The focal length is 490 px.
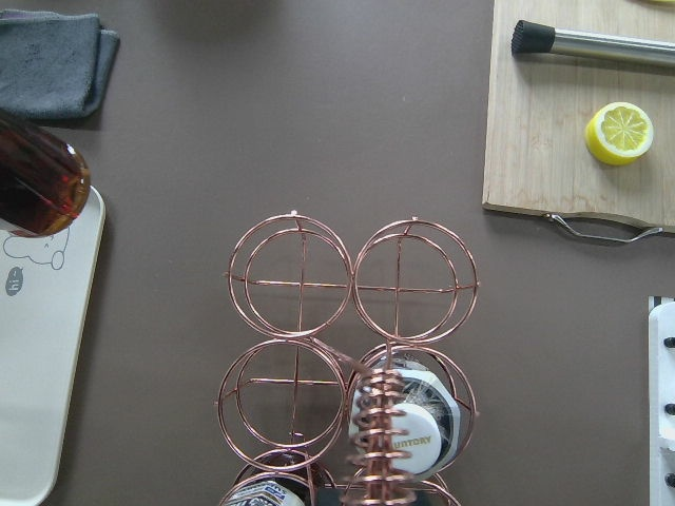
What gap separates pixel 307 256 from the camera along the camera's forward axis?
0.483 m

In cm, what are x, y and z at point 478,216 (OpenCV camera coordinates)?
(14.1, -4.0, 49.4)

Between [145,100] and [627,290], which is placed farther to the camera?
[145,100]

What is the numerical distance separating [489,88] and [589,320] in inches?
10.20

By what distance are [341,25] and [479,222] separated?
26.5 cm

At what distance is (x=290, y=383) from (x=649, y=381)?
1.106ft

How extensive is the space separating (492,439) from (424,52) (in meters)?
0.401

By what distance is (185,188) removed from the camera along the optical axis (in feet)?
1.630

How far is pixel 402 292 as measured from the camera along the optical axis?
0.476 meters

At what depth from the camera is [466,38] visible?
0.538 metres

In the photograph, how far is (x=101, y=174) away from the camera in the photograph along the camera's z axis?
1.637ft

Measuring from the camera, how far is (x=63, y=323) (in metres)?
0.464

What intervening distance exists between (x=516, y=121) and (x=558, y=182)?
0.252 feet

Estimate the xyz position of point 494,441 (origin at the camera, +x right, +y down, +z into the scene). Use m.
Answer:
(0.142, 0.169, 0.447)

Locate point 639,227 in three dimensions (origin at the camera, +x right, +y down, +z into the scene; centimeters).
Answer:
(30.3, -2.9, 49.2)

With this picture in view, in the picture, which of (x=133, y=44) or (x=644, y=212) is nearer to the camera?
(x=644, y=212)

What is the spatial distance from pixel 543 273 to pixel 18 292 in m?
0.509

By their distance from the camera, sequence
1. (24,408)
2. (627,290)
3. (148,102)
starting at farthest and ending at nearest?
(148,102) → (627,290) → (24,408)

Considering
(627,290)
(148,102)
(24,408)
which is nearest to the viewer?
(24,408)

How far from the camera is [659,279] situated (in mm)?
482

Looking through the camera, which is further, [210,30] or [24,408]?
[210,30]

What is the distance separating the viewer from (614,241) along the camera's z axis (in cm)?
48.9

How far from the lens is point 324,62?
0.530m
